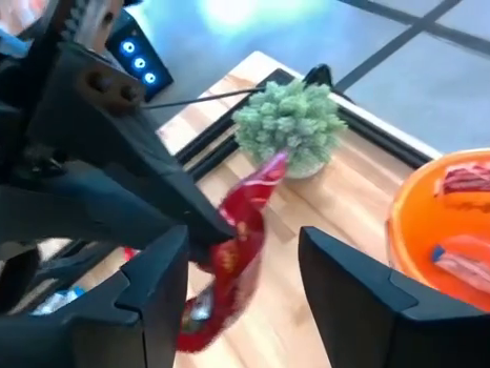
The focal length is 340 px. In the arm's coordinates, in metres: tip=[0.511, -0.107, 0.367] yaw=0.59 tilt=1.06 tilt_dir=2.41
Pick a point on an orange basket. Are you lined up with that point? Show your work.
Orange basket: pixel (472, 221)
Spot straight below the gripper: (256, 249)
Error right in the image ≈ 0.160 m
Error up in the image ≈ 0.153 m
Image right, in the arm's axes = (cos(yaw), sin(yaw)) = (cos(0.59), sin(0.59)) = (0.831, 0.556)
Image up, in the arm's axes = (-sin(yaw), cos(yaw)) = (-0.556, 0.831)
Move = error right × image right + error up × image up = 0.160 × (0.831, 0.556) + 0.153 × (-0.556, 0.831) = (0.048, 0.216) m
Goal = tip + move = (0.511, -0.107) + (0.048, 0.216) = (0.559, 0.109) m
Length of the move = √(0.048² + 0.216²) = 0.221 m
Lined up (within 0.02 m)? 0.221 ≥ 0.02, so no
